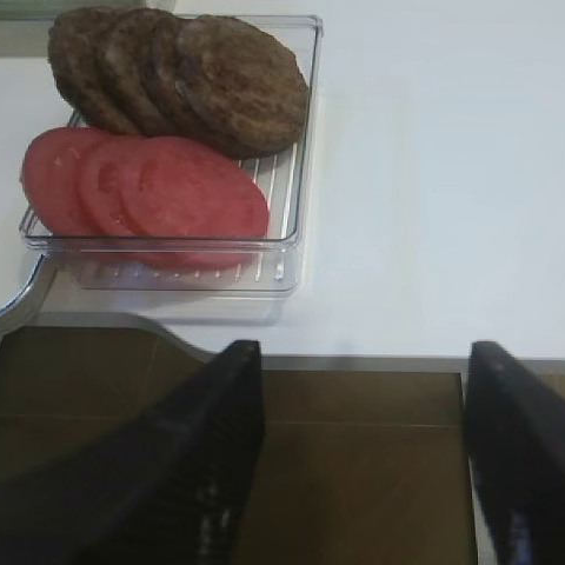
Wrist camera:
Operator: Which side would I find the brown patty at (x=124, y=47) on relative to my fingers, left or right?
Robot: left
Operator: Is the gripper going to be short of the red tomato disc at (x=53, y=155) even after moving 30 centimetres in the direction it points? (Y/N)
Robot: N
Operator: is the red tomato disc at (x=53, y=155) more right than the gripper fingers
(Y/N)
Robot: N
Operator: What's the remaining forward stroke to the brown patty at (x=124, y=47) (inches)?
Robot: 10.1
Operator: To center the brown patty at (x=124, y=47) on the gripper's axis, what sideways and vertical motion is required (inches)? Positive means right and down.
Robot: -5.4, -2.7
